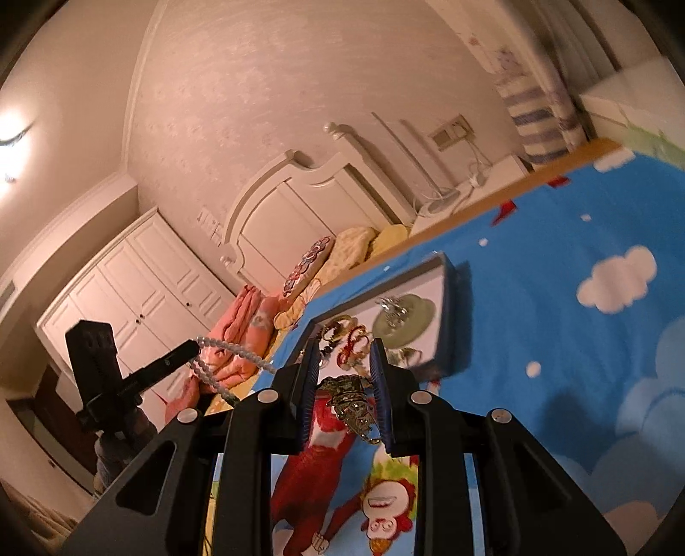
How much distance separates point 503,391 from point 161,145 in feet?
7.913

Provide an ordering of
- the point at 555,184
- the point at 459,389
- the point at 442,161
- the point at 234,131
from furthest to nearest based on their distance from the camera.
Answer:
the point at 234,131, the point at 442,161, the point at 555,184, the point at 459,389

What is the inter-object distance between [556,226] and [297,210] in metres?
1.333

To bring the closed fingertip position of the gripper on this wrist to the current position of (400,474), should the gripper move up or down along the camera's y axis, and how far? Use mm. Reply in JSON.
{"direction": "down", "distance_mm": 119}

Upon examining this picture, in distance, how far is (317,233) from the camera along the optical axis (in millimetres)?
1471

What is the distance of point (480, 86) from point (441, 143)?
0.312m

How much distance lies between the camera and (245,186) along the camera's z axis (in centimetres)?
139.2

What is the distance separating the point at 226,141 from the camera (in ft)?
4.316

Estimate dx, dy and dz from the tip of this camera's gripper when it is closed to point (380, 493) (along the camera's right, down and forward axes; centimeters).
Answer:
(2.9, 13.7, 3.5)

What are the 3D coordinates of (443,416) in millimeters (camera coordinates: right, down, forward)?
(28, 37, 63)

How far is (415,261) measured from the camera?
0.434m

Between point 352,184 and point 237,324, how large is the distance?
89.6cm

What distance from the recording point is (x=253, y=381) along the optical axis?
1092mm

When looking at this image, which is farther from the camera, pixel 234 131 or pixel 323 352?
pixel 234 131

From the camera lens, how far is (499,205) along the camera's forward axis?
1.161 feet

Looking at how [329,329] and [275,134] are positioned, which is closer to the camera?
[329,329]

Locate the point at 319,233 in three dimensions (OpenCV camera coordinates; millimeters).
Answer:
(-140, -278, 1465)

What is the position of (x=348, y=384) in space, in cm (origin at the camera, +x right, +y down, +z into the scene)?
(0.2, 4.5, 10.9)

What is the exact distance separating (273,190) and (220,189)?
1.785 feet

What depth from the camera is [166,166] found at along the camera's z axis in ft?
5.463

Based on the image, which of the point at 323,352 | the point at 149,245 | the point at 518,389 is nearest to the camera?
the point at 518,389

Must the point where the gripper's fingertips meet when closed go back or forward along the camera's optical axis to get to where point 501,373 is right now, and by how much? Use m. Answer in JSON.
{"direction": "forward", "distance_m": 0.048}

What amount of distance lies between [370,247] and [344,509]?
109.9cm

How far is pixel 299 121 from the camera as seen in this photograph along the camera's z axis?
1088 mm

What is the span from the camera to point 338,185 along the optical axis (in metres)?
1.209

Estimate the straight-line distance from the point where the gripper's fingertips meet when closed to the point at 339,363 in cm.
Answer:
24.7

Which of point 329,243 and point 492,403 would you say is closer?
point 492,403
